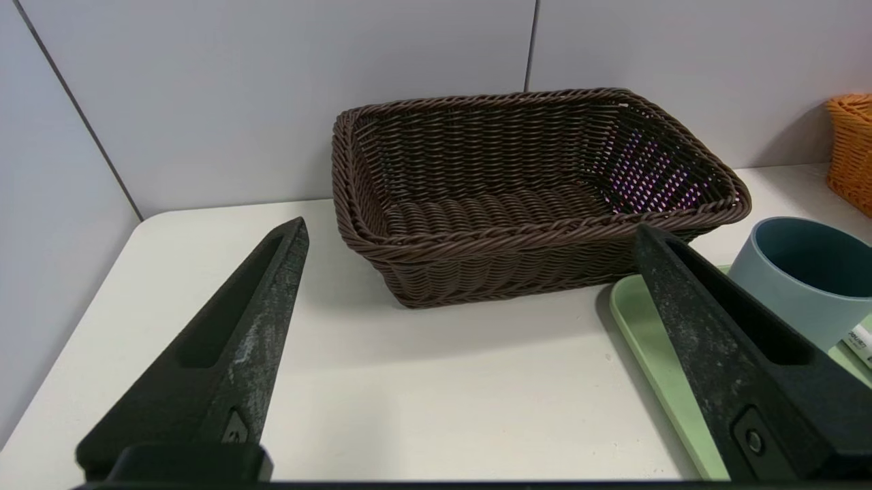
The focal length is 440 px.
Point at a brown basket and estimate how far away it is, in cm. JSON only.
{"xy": [498, 188], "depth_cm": 46.1}
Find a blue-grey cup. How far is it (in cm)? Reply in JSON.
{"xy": [800, 267], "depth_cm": 28.8}
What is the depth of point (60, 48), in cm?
34.4
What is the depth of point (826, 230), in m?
0.271
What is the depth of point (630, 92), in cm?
42.2
